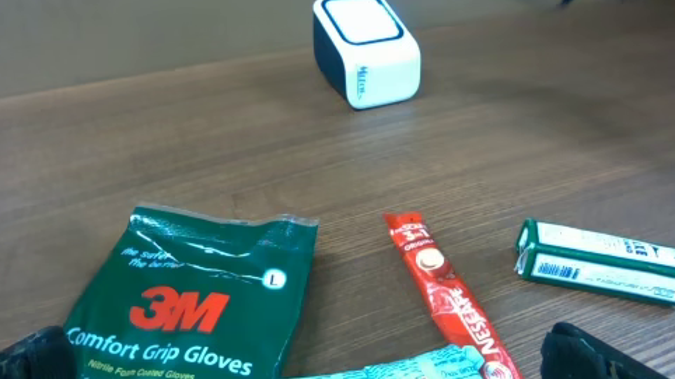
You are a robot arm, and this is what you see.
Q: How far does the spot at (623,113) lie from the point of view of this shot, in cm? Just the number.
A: 49.2
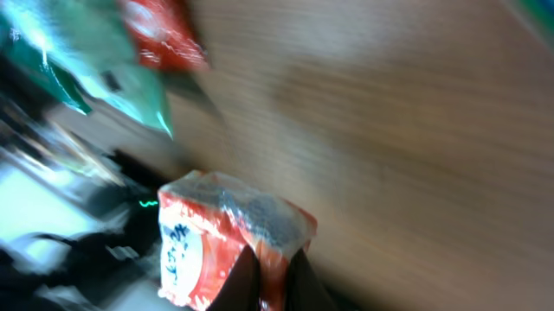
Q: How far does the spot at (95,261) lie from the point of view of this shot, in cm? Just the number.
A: 30.7
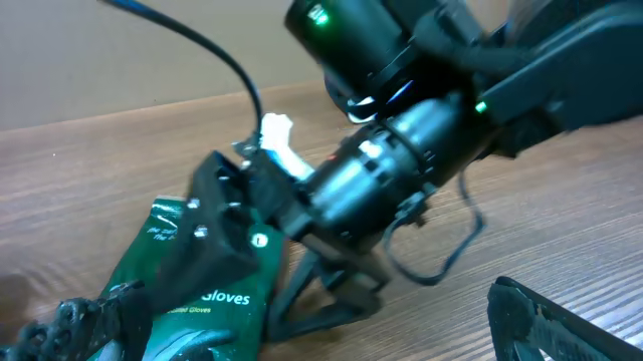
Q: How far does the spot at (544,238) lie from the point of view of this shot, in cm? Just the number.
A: 30.7
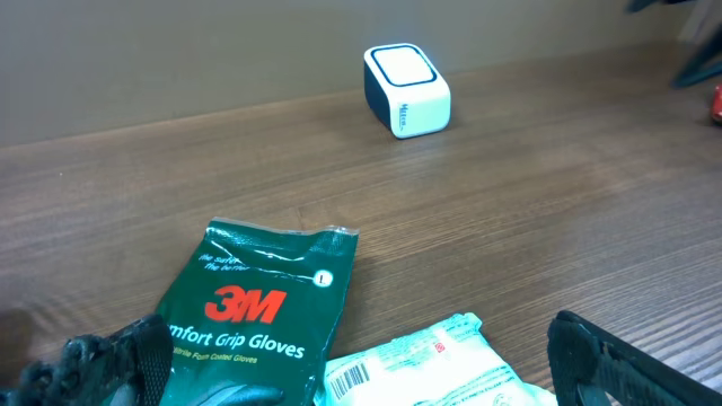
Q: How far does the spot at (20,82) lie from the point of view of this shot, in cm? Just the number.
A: 46.0
